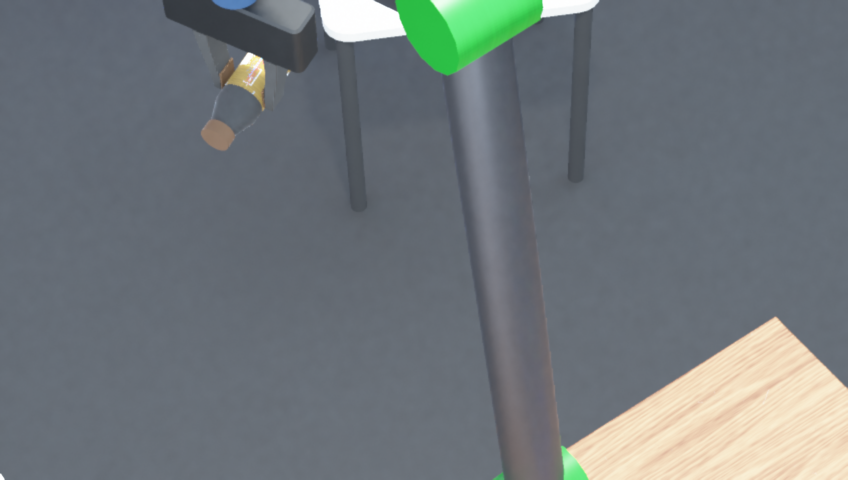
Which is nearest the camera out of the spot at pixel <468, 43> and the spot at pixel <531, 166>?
spot at pixel <468, 43>
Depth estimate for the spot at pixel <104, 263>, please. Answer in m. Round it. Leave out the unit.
3.5
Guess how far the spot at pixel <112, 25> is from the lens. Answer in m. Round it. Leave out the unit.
3.8
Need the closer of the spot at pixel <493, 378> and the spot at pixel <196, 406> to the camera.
spot at pixel <493, 378>
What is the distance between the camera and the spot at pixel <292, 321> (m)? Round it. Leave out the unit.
3.4
